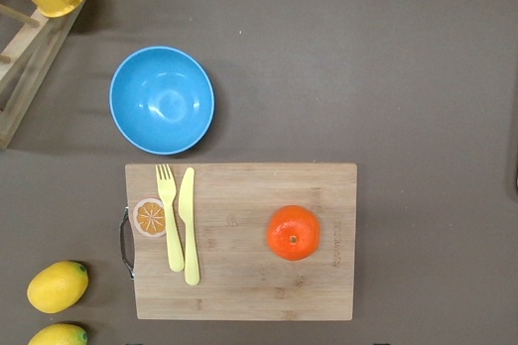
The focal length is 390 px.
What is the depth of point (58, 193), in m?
0.566
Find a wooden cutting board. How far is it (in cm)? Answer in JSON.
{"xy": [246, 285], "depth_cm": 57.6}
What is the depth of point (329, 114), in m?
0.542
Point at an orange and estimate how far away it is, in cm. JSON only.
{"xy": [295, 227], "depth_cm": 49.7}
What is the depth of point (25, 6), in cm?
52.0
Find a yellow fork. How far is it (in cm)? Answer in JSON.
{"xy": [167, 188], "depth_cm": 54.6}
